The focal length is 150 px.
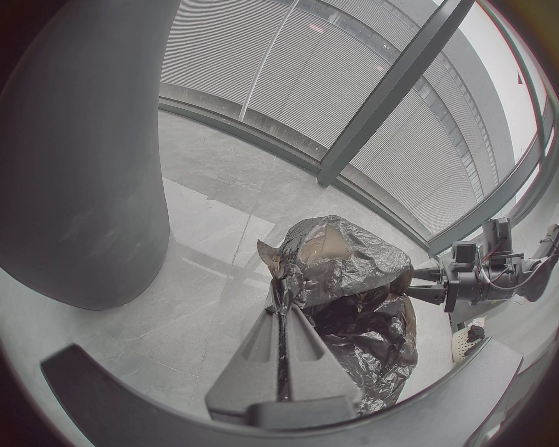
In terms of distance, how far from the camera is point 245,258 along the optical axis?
0.391 metres

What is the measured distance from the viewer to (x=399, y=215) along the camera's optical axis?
1042mm

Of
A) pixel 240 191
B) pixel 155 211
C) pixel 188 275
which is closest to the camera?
pixel 155 211

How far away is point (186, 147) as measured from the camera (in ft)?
1.733

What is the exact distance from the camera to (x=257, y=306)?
0.332 m

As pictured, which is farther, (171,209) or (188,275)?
(171,209)

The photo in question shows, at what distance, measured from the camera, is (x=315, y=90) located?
0.575 meters

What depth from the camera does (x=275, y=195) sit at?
1.928 ft

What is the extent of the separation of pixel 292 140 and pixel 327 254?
876 mm

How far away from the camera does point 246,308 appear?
1.046 feet

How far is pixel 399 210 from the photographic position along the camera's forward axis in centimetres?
100.9

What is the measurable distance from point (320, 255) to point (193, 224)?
38.8 cm

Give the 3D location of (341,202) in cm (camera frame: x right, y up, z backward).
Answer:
(34.2, 11.8, -79.8)

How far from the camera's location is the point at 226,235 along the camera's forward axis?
15.90 inches

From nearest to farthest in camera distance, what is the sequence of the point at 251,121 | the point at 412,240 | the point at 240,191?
1. the point at 240,191
2. the point at 251,121
3. the point at 412,240

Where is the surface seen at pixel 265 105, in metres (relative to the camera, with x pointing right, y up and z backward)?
(-0.073, 0.627, -0.665)

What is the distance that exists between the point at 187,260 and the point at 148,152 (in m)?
0.267

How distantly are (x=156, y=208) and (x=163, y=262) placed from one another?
0.559 ft

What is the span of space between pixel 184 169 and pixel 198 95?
57.9cm

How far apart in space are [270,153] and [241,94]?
0.368m

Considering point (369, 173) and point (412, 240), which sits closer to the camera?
point (369, 173)

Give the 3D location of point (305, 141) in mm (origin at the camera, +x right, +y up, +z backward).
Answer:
(146, 477, -793)

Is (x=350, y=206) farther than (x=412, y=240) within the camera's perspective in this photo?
No
